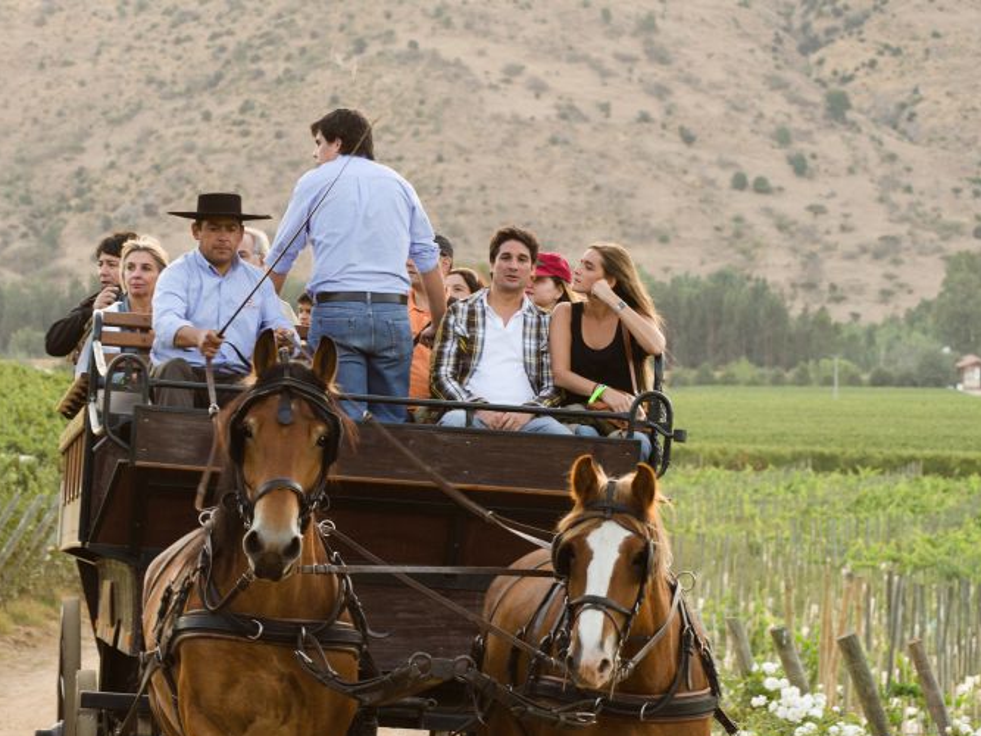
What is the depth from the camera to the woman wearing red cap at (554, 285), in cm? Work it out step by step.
Edge pixels: (549, 252), (549, 312)
Actual size across the view ~ 32.7 cm
Size in the image = 312 - 252 = 60 px
Focal length ~ 3950 px
Distance from the camera = focal length * actual size / size in the image = 3950 * 32.7 / 60 = 2152.8 cm
